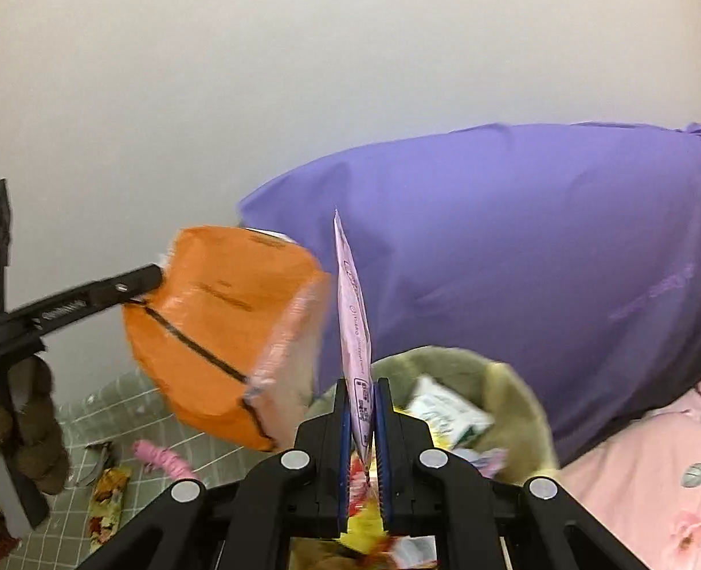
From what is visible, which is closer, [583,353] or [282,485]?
[282,485]

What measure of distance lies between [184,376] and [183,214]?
0.30 metres

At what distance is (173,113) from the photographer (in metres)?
0.38

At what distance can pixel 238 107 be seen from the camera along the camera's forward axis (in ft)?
1.30

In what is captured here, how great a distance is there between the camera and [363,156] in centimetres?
41.6

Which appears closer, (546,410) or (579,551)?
(579,551)

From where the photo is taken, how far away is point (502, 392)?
26.4cm

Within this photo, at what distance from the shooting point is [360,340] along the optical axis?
0.389ft

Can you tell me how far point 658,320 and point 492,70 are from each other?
48.6 centimetres

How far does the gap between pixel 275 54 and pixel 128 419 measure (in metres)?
0.57

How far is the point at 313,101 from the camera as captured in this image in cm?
41.4

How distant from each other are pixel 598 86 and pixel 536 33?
0.558 feet

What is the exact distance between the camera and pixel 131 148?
1.247 feet

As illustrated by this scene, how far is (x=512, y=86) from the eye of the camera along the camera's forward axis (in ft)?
1.46

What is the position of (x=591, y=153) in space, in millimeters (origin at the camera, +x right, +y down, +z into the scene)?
(357, -203, 416)

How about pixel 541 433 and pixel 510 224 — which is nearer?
pixel 541 433

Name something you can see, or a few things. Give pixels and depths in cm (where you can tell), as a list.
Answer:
- thin pink wrapper [353,313]
- pink toy [161,457]: 41.4 cm
- green checked cloth [90,422]: 44.6 cm
- orange bag [222,330]: 21.9 cm
- yellow snack wrapper [107,497]: 36.2 cm
- trash bin [480,376]: 29.2 cm

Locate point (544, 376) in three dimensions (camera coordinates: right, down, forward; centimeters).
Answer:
(26.1, 12.1, 41.5)
